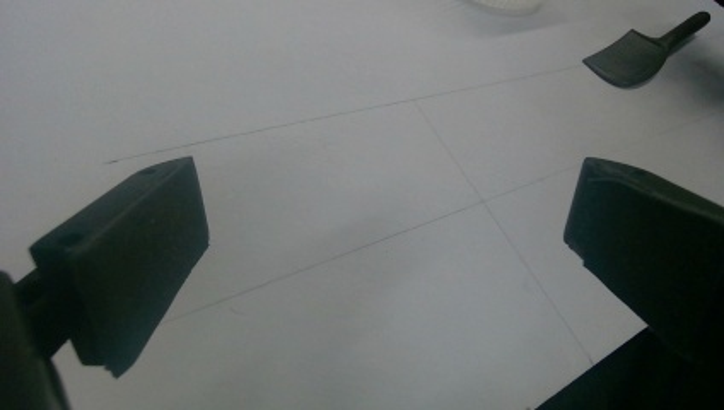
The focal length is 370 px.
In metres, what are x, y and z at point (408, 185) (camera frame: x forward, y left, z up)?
(0.232, -0.029, 0.012)

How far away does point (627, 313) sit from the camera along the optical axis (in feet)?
0.729

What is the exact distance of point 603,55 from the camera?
0.368 metres

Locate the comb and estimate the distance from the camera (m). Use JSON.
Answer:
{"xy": [637, 52], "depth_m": 0.382}

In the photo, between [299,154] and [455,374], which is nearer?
[455,374]

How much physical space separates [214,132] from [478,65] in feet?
0.734

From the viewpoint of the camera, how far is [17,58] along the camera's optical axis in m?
0.212

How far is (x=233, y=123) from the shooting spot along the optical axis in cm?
22.4

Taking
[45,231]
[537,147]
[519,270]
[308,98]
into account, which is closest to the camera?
[45,231]

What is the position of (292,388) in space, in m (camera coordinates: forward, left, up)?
(0.160, 0.030, -0.079)

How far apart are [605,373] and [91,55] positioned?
350mm

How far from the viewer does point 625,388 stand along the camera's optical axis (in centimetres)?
19.5

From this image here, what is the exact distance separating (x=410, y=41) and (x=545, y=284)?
0.217 m

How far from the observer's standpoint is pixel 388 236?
0.210 m

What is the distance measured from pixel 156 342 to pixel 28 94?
0.524 ft

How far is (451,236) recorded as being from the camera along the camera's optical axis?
8.65 inches

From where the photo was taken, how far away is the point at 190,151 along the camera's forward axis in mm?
208

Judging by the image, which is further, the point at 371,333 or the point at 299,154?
the point at 299,154
